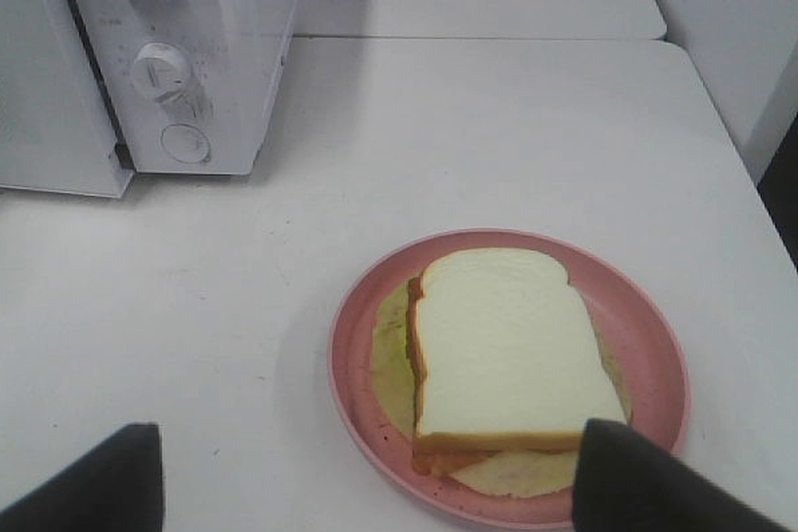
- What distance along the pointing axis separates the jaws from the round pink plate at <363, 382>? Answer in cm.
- approximately 26.5 centimetres
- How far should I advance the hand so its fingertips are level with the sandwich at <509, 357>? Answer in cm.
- approximately 23.2 centimetres
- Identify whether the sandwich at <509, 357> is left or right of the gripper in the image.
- right
